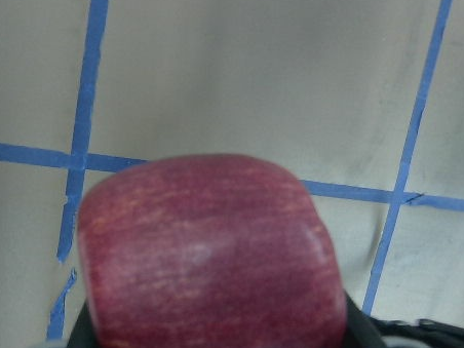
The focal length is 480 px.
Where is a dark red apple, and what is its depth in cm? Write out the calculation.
Location: (216, 296)
Opposite edges: (91, 315), (333, 257)
Size in pixels = sqrt((333 - 91)^2 + (315 - 257)^2) = 249 px
Real size ≈ 6.7 cm
Distance = focal length * real size / size in pixels = 480 * 6.7 / 249 = 12.9 cm
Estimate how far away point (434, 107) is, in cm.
35.7
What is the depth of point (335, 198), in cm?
34.7
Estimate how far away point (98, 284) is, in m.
0.123
